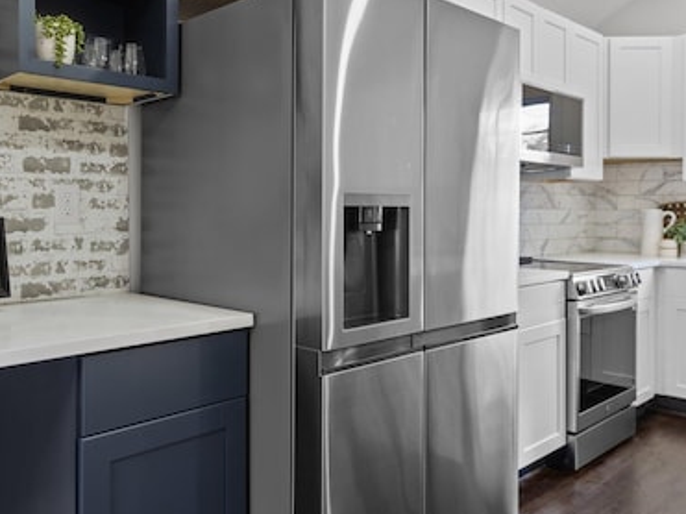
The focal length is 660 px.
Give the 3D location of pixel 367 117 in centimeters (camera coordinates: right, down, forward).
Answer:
(6, -37, 175)

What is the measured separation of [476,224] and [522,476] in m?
1.58

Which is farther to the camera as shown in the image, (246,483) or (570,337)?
(570,337)

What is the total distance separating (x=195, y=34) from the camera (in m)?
1.95

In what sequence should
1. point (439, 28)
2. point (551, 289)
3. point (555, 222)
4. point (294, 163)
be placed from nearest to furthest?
point (294, 163) → point (439, 28) → point (551, 289) → point (555, 222)

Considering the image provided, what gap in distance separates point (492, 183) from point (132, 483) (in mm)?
1405

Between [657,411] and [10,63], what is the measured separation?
412cm

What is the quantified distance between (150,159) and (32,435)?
95cm

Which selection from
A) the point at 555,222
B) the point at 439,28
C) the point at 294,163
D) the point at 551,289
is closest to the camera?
the point at 294,163

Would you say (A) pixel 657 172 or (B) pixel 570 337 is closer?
(B) pixel 570 337

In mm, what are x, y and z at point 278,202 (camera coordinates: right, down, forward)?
(-171, -144, 1714)

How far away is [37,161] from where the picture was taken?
1993mm

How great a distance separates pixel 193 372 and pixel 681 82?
3981 mm

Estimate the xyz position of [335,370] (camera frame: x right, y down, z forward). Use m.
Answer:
(-0.02, 0.29, 1.71)

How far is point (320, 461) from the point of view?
168cm

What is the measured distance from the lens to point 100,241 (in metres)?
2.15

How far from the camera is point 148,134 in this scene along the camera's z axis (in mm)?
2158

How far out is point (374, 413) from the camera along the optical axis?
181 cm

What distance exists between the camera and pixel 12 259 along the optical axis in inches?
76.9

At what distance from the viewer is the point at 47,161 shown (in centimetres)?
201

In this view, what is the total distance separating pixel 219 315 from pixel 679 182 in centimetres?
404

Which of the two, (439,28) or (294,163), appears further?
(439,28)

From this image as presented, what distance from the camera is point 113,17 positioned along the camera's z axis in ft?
6.87
